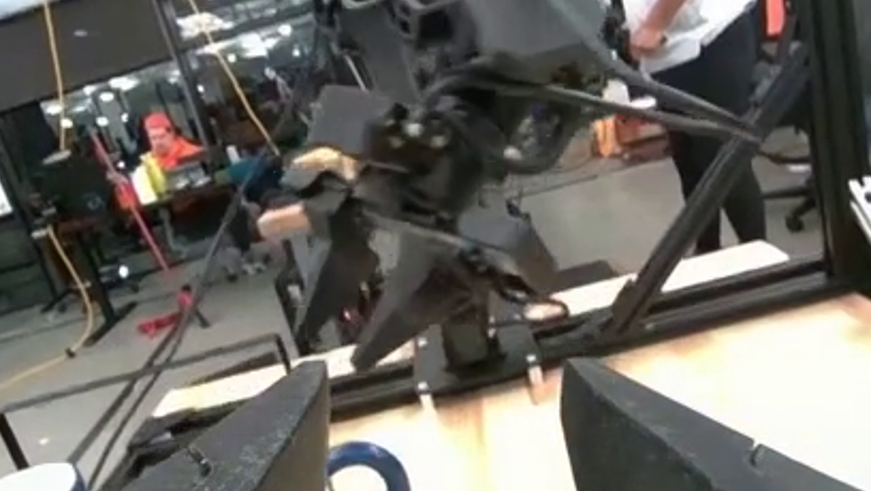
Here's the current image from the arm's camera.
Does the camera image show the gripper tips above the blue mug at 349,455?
yes
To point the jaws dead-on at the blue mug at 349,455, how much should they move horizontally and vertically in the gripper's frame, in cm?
3.0 centimetres to the left and 18.5 centimetres down
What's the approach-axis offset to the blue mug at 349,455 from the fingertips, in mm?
approx. 247 millimetres
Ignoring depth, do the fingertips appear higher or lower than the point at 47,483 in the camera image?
higher
